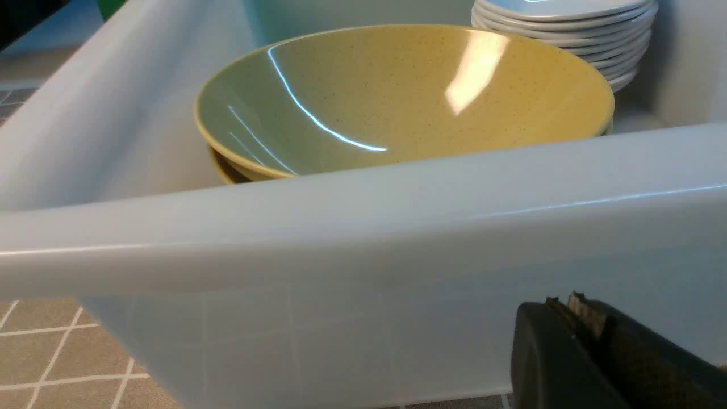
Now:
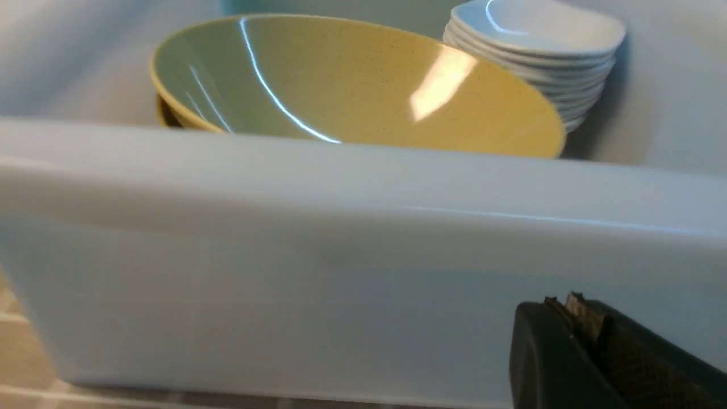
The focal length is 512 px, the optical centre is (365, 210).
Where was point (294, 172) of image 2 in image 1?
[334, 199]
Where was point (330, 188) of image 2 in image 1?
[370, 208]
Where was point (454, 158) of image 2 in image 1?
[489, 153]
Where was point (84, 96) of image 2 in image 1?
[142, 155]
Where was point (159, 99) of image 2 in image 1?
[208, 144]
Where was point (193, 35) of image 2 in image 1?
[229, 76]
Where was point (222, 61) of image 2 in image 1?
[260, 94]
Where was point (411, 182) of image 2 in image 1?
[449, 187]
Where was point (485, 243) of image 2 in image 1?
[535, 234]
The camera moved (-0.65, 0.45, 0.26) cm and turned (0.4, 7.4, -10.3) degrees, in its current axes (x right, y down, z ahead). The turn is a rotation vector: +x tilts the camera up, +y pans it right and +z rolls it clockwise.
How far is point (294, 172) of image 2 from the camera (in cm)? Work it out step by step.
Match in image 1: (334, 199)
Lens distortion: small
Without the rotation = (334, 199) rotated by (-0.4, -7.4, 10.3) degrees = (269, 191)
Parallax in x = 269 - 294 = -25 px
Pixels from centre = 269 - 365 = -96 px
Depth = (focal length * move right - pixels from centre * move ahead) / parallax = (512 * (-0.65) - (-96) * 0.26) / (-25) = (-332.8 - (-24.96)) / (-25) = -307.84 / (-25) = 12.3 cm
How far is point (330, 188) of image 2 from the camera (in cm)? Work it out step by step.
Match in image 1: (370, 208)
Lens distortion: small
Without the rotation = (370, 208) rotated by (-0.4, -7.4, 10.3) degrees = (304, 207)
Parallax in x = 304 - 330 = -26 px
Pixels from centre = 304 - 365 = -61 px
Depth = (focal length * move right - pixels from centre * move ahead) / parallax = (512 * (-0.65) - (-61) * 0.26) / (-26) = (-332.8 - (-15.86)) / (-26) = -316.94 / (-26) = 12.2 cm
